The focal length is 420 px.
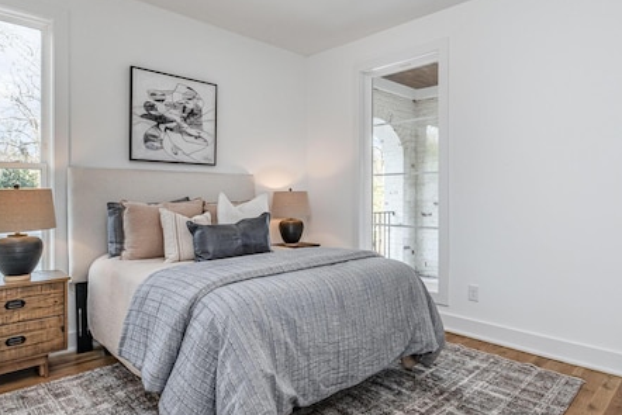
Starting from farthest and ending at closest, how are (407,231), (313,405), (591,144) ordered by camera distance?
(407,231) > (591,144) > (313,405)

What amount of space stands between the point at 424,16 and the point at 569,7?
44.6 inches

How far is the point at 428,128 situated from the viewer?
12.0ft

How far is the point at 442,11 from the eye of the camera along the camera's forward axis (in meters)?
3.37

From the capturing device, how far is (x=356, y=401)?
2.23 metres

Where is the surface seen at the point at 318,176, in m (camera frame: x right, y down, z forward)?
(0.09, -0.34, 4.50)

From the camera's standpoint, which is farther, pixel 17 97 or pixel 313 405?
pixel 17 97

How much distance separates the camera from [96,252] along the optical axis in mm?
3054

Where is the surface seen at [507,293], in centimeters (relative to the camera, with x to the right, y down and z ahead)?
(145, 63, 308)

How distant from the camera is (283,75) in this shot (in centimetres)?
440

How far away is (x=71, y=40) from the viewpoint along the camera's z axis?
2.98 m

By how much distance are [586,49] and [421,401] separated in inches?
94.9

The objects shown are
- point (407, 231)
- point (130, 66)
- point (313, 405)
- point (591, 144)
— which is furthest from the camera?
point (407, 231)

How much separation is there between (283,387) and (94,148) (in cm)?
236

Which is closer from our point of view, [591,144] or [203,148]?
[591,144]

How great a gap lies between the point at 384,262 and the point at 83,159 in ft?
7.48

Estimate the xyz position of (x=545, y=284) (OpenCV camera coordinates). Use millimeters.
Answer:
(1628, 533, 2888)

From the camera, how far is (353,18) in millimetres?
3561

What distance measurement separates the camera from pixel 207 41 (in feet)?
12.3

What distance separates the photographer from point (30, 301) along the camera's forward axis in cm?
250

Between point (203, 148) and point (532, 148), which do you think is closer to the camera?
point (532, 148)

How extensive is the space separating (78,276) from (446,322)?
110 inches

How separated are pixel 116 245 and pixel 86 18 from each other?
1.67m
